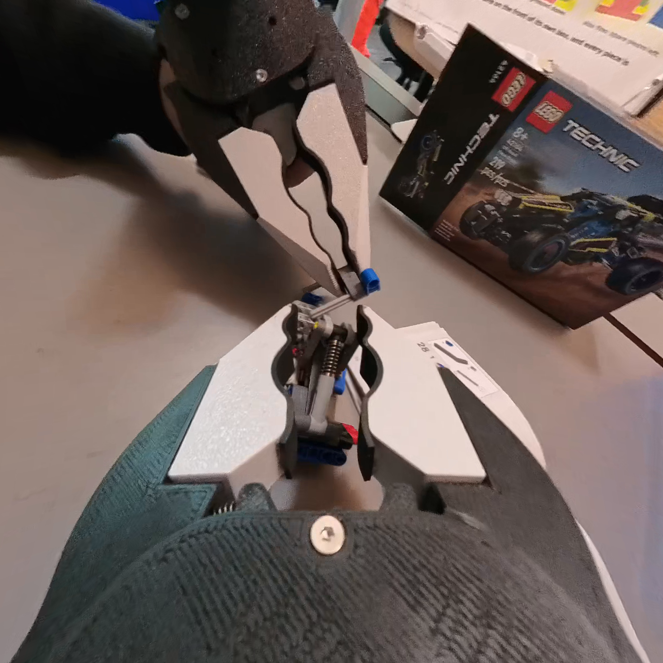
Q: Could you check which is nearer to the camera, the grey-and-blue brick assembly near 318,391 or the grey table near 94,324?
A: Pretty sure it's the grey-and-blue brick assembly.
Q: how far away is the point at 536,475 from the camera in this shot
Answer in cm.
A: Around 6.4 cm.
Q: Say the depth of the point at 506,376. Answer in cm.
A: Depth: 24.9 cm.
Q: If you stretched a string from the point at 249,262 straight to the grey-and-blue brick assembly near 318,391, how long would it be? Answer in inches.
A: Best guess: 5.0 in.
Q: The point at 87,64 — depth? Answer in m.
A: About 0.172 m.
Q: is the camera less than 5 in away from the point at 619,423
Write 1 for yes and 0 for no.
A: 0
